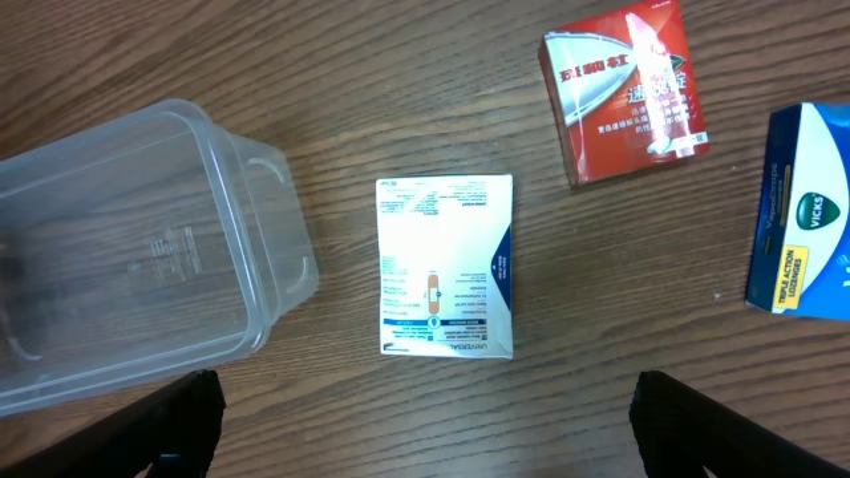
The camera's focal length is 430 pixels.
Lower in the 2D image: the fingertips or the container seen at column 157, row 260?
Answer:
The fingertips
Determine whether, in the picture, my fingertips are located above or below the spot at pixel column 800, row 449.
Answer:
Above
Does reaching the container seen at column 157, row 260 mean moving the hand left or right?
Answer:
Left
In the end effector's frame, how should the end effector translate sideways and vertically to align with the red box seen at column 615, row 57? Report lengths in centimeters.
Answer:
Right: 10 cm; up: 6 cm
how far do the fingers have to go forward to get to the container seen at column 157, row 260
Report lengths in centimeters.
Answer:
22 cm
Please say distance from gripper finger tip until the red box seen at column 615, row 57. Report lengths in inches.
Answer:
9 in
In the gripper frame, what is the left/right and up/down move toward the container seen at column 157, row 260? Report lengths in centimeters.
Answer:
Left: 21 cm; down: 8 cm
